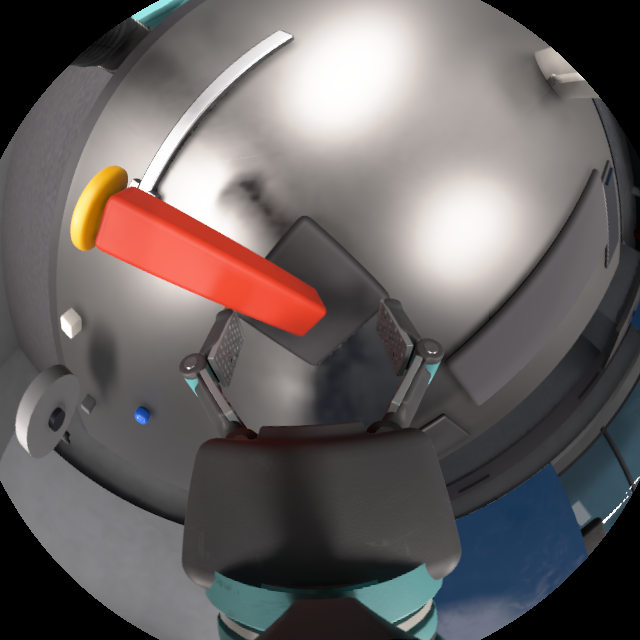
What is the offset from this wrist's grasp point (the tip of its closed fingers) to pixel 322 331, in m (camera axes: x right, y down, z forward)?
(0.009, 0.008, 0.028)

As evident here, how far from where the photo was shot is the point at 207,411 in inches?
3.14

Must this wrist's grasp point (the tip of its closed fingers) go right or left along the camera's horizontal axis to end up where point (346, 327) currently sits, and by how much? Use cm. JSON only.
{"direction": "right", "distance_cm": 2.7}

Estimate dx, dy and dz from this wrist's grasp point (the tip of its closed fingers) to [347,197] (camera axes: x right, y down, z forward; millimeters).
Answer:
(27, -90, 4)

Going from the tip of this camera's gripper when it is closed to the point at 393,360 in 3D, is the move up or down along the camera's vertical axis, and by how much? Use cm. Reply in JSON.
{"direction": "down", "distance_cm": 2.2}

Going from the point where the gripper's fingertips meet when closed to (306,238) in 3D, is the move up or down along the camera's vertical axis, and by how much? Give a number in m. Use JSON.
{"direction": "up", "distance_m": 0.052}

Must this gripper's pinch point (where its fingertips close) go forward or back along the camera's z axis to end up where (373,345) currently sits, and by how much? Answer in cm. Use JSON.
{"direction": "forward", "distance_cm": 7.4}

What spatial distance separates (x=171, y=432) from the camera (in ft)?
0.97

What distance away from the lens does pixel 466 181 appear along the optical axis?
0.425 ft

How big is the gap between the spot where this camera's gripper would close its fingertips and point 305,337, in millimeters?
33

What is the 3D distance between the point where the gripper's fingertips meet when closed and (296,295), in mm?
28

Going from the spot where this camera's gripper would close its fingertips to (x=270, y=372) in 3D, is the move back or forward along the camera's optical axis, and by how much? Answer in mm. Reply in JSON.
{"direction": "forward", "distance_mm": 85}

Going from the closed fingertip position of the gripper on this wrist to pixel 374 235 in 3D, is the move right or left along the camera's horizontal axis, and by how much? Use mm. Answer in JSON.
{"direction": "right", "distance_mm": 49}

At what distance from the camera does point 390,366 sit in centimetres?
22.8

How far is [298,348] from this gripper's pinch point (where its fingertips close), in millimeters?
43

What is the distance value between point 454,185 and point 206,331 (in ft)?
0.86

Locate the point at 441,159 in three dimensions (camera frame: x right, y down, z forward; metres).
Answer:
(0.099, -0.131, 0.121)

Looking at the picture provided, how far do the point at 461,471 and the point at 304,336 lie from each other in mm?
2886

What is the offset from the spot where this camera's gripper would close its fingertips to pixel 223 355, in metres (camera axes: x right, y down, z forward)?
(-0.045, 0.019, -0.030)

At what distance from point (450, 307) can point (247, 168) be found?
221 millimetres
